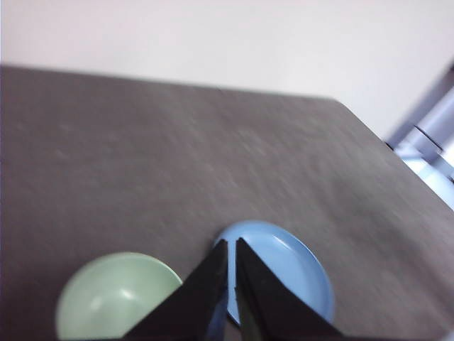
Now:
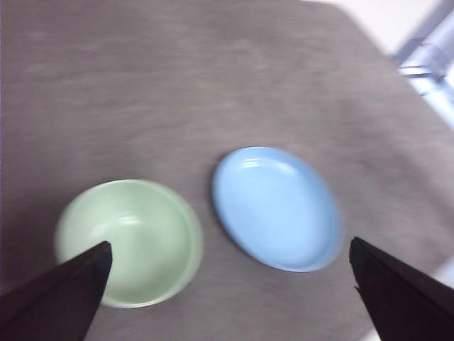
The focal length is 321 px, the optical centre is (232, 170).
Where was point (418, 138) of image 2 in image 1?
[416, 216]
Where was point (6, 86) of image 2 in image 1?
[34, 170]
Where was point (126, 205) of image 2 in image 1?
[127, 277]
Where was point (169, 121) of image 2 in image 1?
[173, 200]
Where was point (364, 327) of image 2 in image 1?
out of view
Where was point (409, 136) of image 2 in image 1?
[406, 213]
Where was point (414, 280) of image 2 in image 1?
on the gripper
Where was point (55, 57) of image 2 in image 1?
[80, 146]
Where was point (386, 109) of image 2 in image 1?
[381, 188]
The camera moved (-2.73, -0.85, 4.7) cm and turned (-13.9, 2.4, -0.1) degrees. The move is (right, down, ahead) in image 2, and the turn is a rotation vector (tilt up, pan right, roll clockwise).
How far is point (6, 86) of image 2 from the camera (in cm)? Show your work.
Match in image 1: (34, 170)
Lens distortion: small
With the camera's turn undone = (34, 170) rotated by (13.9, -2.4, 0.1) degrees = (8, 89)
Parallax in y = 89 - 86 = 3 px, too small to triangulate
Estimated depth ≈ 43.2 cm
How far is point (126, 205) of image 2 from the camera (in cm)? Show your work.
Match in image 1: (127, 277)
Lens distortion: small
With the camera's turn undone = (127, 277) rotated by (13.9, -2.4, 0.1) degrees = (117, 196)
Parallax in x = 117 - 126 = -9 px, too small to triangulate
Estimated depth ≈ 38.6 cm
